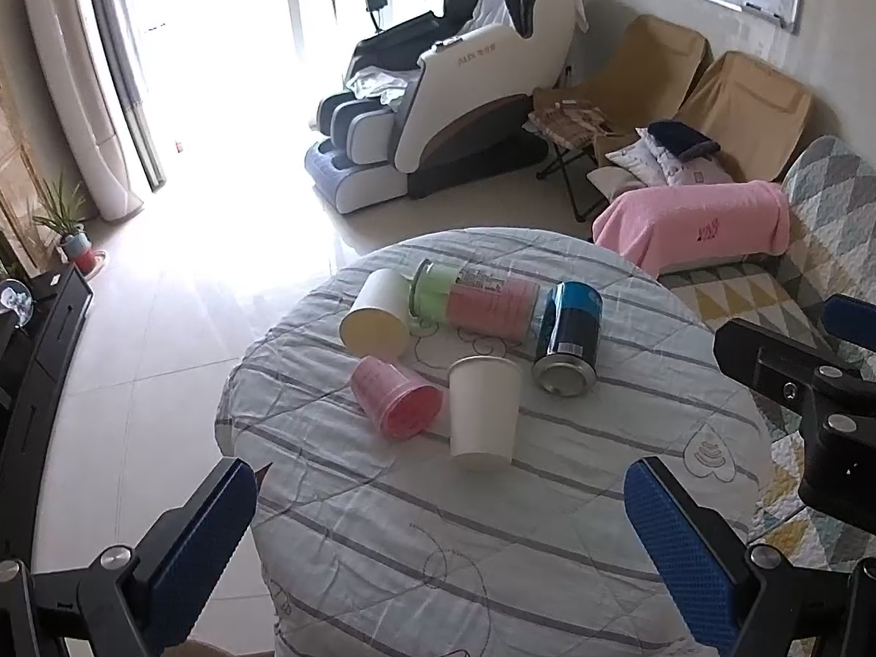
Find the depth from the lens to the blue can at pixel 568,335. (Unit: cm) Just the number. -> 42.1
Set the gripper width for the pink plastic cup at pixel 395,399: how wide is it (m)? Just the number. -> 0.052
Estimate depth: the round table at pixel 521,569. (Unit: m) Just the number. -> 0.329
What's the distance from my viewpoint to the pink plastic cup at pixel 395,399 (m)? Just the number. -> 0.375
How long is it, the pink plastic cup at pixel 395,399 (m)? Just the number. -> 0.086
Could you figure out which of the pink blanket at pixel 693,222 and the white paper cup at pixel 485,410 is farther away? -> pink blanket
